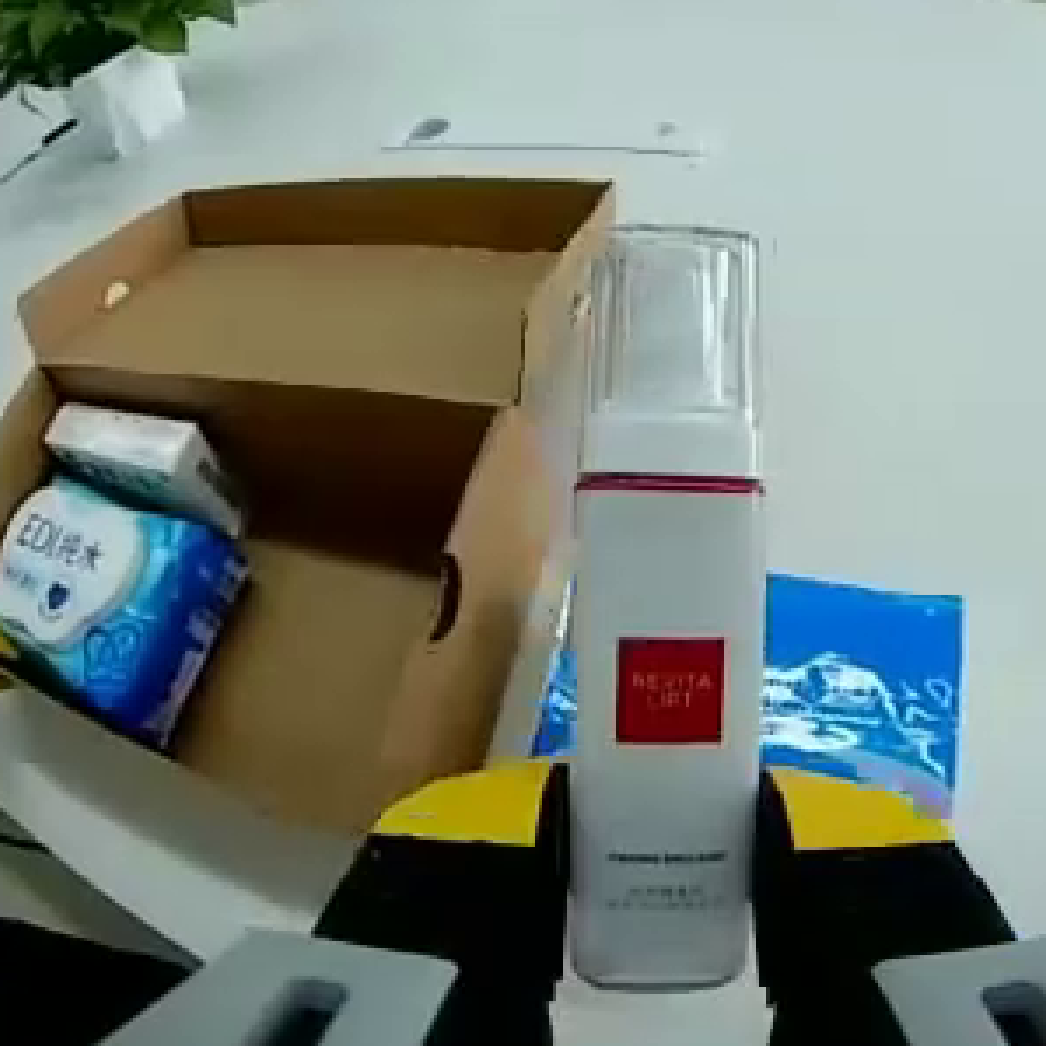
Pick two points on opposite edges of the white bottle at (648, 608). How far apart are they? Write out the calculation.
True span ≈ 2.5 cm
Opposite edges: (575, 607), (760, 610)
Apparent span = √((760 − 575)² + (610 − 607)²) = 185 px
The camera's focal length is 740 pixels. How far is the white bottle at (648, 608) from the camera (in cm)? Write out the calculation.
Distance from the camera = focal length × true span / apparent span = 740 × 2.5 / 185 = 10.0 cm
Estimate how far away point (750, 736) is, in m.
0.098
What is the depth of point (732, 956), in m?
0.091
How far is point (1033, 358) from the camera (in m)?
0.382
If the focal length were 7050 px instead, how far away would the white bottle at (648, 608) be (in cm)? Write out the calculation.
Distance from the camera = focal length × true span / apparent span = 7050 × 2.5 / 185 = 95.3 cm
